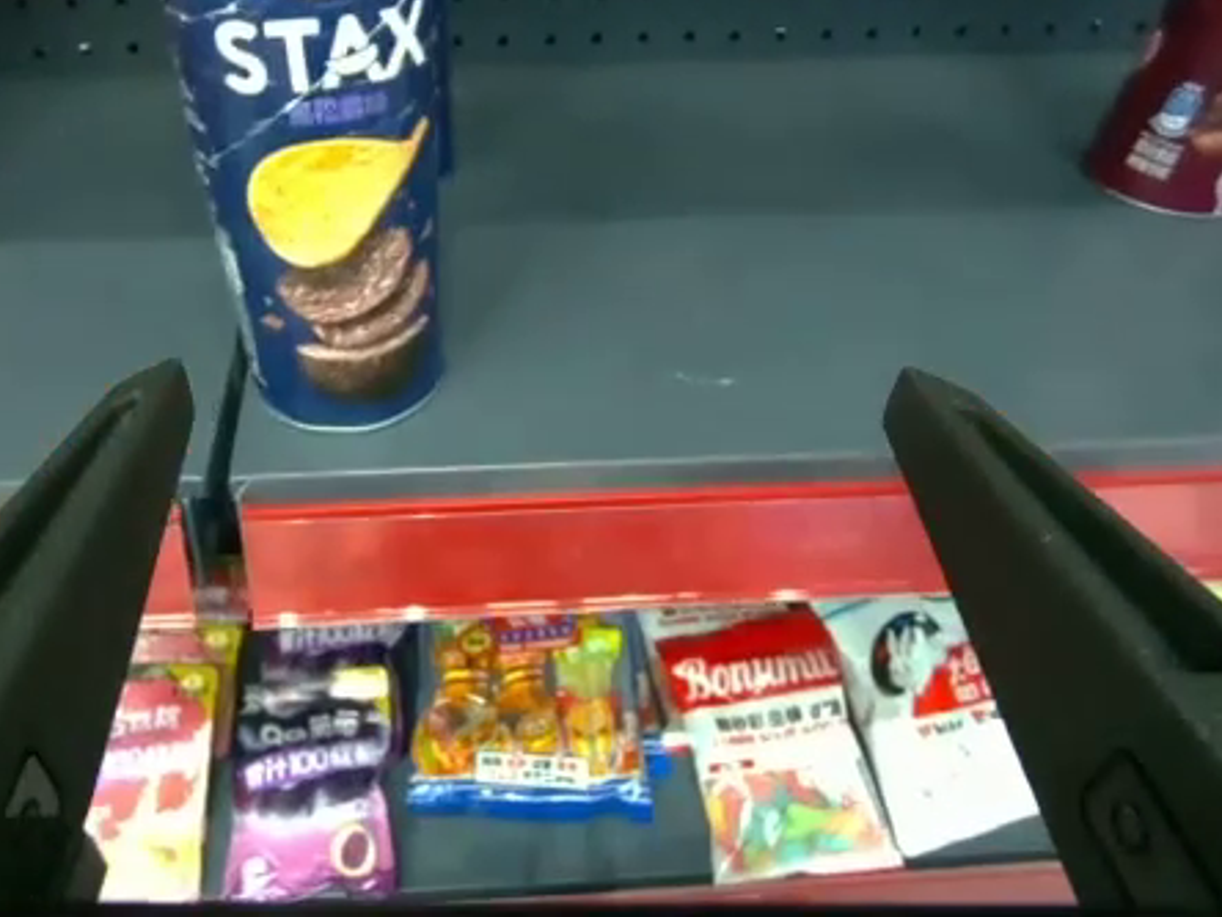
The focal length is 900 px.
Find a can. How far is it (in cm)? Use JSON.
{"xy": [304, 4], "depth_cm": 19.2}
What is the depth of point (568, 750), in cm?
59.3
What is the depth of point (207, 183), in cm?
23.9
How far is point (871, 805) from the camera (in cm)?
59.1
